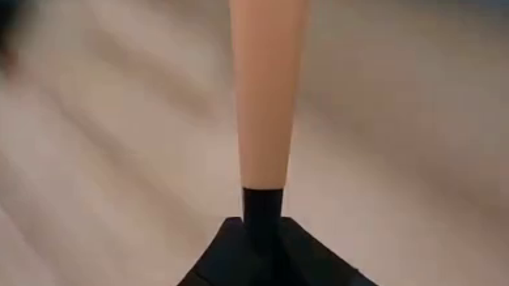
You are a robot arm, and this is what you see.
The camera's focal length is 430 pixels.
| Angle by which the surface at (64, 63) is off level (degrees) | 0 |
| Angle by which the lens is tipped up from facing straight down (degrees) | 28 |
